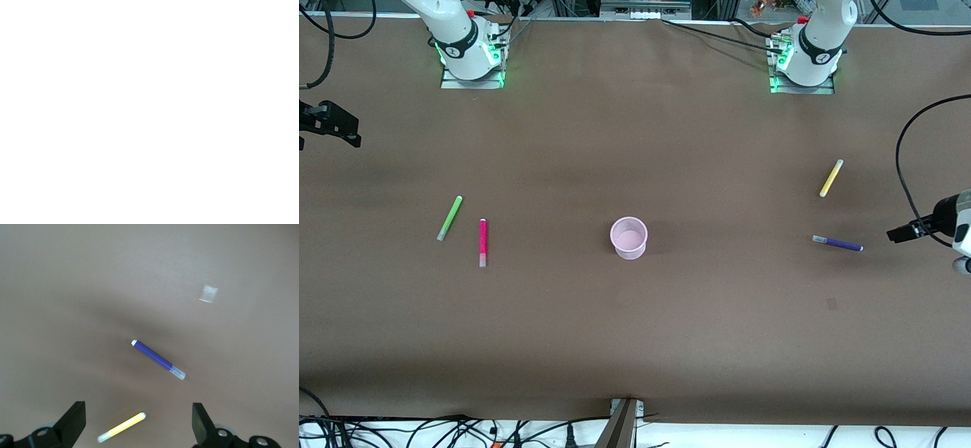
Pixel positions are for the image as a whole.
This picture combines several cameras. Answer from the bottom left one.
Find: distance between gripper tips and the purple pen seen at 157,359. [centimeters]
I'd put it at 21.5cm.
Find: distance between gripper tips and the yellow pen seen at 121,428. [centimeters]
I'd put it at 29.9cm.
